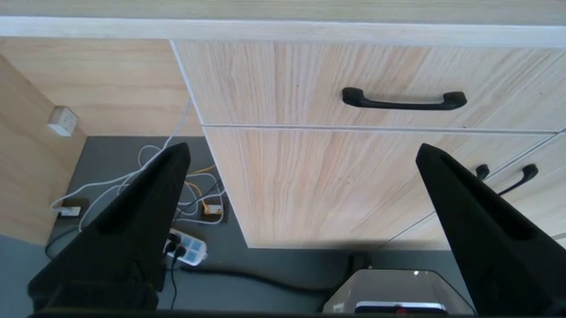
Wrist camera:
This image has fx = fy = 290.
(1) What distance is the black handle at (x=404, y=106) from the camera at?
Solution: Depth: 0.303 m.
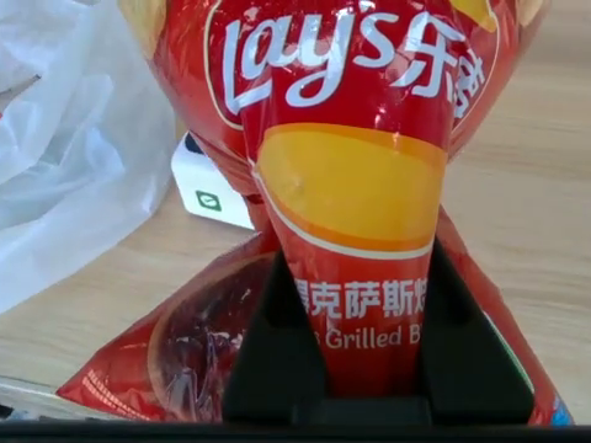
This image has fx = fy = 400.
(2) What distance is the chip bag at (x=351, y=196) from the camera at?
Solution: Depth: 0.062 m.
